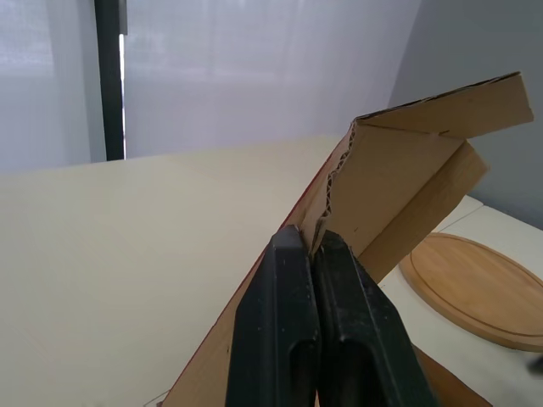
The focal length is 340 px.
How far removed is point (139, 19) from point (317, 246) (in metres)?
0.723

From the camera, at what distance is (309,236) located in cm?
8.0

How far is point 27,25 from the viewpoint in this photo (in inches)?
22.04

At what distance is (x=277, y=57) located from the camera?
81.2 centimetres

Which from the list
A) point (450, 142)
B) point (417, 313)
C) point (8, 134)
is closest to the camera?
point (450, 142)

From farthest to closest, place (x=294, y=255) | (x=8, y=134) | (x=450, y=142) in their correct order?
(x=8, y=134) → (x=450, y=142) → (x=294, y=255)

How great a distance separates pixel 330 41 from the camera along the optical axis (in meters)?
0.844

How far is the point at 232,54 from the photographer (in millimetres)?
767

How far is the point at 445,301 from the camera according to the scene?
38.4 centimetres

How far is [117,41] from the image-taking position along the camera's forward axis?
64.0cm

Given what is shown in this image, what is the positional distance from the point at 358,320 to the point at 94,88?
2.472ft

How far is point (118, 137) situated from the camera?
0.734 metres

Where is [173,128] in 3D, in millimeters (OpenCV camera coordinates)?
(-234, -177, 785)

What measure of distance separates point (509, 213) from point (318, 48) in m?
0.578

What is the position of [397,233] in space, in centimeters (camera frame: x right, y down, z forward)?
(7.7, 1.9, 20.5)

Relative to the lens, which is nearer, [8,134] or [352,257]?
[352,257]

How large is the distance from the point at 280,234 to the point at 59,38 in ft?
2.323

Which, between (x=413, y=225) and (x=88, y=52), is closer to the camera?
(x=413, y=225)

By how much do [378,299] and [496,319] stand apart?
1.323 ft

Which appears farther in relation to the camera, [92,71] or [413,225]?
[92,71]

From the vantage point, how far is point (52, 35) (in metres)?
0.585

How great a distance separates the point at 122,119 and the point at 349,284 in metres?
0.761

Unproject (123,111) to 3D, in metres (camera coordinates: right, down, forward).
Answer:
(-0.321, -0.198, 0.713)
